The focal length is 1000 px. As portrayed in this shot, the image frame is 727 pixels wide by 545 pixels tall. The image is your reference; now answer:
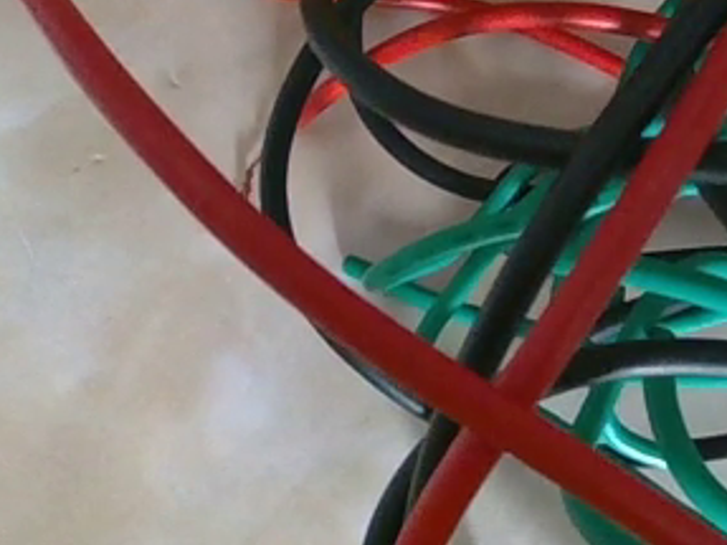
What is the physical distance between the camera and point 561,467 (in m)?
0.065

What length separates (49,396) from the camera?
13.8cm

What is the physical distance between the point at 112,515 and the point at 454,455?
8.0 centimetres

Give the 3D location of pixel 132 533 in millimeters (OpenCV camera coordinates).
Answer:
(-31, 35, 134)

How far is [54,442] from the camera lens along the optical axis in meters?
0.137

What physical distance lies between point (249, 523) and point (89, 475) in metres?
0.023

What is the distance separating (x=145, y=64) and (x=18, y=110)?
0.020 meters

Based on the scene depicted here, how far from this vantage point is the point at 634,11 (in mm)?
148

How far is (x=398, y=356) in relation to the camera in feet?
0.219

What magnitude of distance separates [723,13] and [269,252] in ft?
0.121

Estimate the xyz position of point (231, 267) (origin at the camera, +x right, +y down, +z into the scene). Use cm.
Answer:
(-1.9, -0.1, 14.4)

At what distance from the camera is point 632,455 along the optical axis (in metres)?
0.130

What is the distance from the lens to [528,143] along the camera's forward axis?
8.8 centimetres

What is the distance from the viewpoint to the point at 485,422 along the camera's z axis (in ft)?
0.216

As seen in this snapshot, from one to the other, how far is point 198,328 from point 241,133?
0.098 feet

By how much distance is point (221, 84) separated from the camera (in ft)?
0.494

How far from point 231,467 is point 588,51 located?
0.081m

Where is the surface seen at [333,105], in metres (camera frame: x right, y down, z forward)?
(-0.005, -0.025, 0.151)
